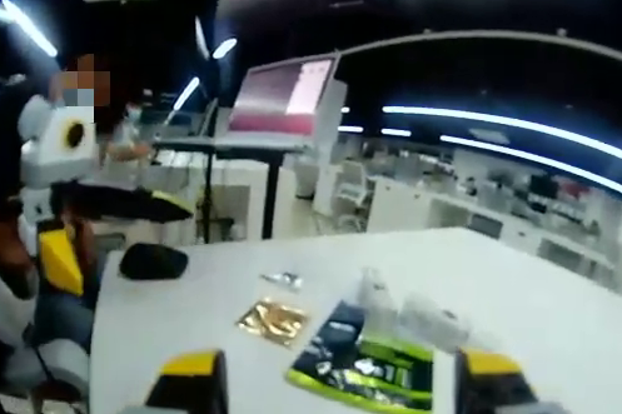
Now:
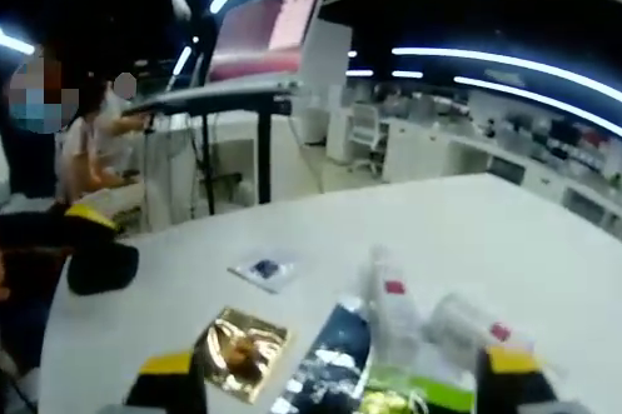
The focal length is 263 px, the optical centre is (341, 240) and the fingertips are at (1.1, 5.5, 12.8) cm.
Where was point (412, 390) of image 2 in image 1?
[394, 346]
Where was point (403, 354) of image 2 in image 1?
[386, 324]
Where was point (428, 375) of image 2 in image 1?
[405, 340]
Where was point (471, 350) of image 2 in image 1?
[432, 327]
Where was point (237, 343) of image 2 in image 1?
[272, 316]
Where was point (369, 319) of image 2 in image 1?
[363, 309]
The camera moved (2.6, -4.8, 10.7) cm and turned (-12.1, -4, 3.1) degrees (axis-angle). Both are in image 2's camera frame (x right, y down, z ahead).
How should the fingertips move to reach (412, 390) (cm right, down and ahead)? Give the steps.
Match in image 1: (394, 346)
Lens distortion: too large to triangulate
Estimated depth: about 14.3 cm
Right of the camera: about 4.5 cm
Down from the camera: about 9.6 cm
From the fingertips = (right, down, depth) - fingertips = (4.5, 9.6, 14.3) - (1.1, 5.5, 12.8) = (3.4, 4.1, 1.5) cm
Would the fingertips close on that exact spot? no
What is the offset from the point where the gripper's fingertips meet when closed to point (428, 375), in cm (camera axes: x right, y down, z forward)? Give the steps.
Match in image 1: (405, 340)
Lens distortion: too large to triangulate
Estimated depth: about 15.3 cm
Right of the camera: about 5.9 cm
Down from the camera: about 9.2 cm
From the fingertips = (right, down, depth) - fingertips = (5.9, 9.2, 15.3) - (1.1, 5.5, 12.8) = (4.8, 3.7, 2.5) cm
Would the fingertips close on that exact spot? no
